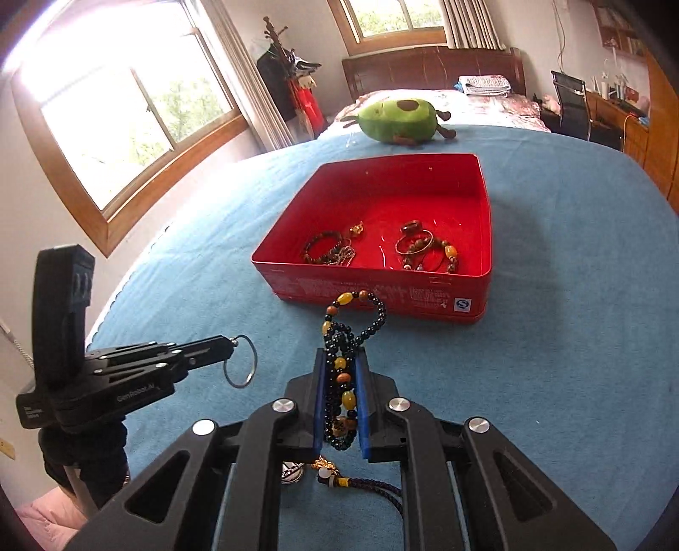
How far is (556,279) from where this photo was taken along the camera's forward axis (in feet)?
0.71

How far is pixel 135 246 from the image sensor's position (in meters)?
1.14

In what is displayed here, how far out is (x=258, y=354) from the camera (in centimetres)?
28.4

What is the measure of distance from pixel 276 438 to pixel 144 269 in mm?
736

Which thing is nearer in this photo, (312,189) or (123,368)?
(123,368)

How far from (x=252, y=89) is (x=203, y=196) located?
146.4cm

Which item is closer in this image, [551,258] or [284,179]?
[551,258]

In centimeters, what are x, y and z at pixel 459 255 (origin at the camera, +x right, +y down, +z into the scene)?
(14.2, -4.0, 28.3)

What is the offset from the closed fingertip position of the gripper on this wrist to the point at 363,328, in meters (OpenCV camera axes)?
(0.024, 0.004, 0.135)

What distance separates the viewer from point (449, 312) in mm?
226

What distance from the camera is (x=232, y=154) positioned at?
1.67 metres

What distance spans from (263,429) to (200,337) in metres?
0.32

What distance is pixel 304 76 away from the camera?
5.838 feet

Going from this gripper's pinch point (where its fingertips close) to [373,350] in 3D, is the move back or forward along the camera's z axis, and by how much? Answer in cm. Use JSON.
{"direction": "forward", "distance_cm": 11.7}

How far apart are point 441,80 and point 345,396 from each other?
2.81 metres

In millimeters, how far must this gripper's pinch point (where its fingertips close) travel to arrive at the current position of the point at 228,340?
111

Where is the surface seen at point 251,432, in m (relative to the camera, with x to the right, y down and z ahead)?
(-0.024, 0.040, 0.062)

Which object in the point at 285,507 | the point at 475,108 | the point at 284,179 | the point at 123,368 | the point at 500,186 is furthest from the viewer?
the point at 475,108

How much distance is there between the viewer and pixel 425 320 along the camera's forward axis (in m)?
0.25

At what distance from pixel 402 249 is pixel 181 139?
6.092 feet

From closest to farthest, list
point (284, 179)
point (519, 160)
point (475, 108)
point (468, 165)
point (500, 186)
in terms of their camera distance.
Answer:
point (468, 165)
point (500, 186)
point (519, 160)
point (284, 179)
point (475, 108)

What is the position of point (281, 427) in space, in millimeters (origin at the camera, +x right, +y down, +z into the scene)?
(-17, 41, 69)

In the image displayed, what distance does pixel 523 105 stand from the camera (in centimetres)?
130.9

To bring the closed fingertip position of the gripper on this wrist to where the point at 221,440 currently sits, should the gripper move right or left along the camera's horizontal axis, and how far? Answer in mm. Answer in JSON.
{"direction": "left", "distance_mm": 37}

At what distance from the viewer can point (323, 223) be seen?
1.321 feet

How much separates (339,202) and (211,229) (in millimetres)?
319

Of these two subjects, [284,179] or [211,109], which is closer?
[284,179]
